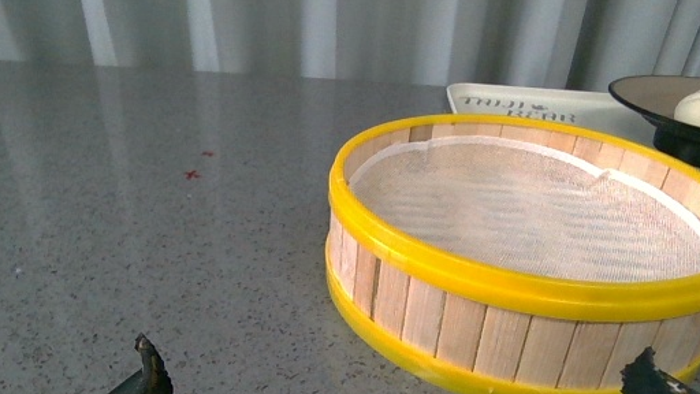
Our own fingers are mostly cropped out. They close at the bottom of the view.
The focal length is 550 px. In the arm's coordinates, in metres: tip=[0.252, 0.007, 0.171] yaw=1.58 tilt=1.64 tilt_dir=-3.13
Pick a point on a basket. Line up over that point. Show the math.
Basket: at (503, 335)
Where the gripper would land: below the image
Offset right in the image ≈ 0.058 m
Offset up in the image ≈ 0.105 m
Image right, in the arm's axes = (cos(yaw), sin(yaw)) = (cos(1.58), sin(1.58)) = (-0.009, 1.000)
Image up, in the arm's axes = (-sin(yaw), cos(yaw)) = (-1.000, -0.009)
Move = offset right · image right + offset up · image up = 0.058 · (-0.009, 1.000) + 0.105 · (-1.000, -0.009) = (-0.106, 0.057) m
Goal = tip + move = (0.252, 0.007) + (-0.106, 0.057) = (0.146, 0.064) m
Length of the move = √((-0.106)² + 0.057²) = 0.120 m
Lined up to begin with (within 0.02 m)? 0.120 ≥ 0.02, so no
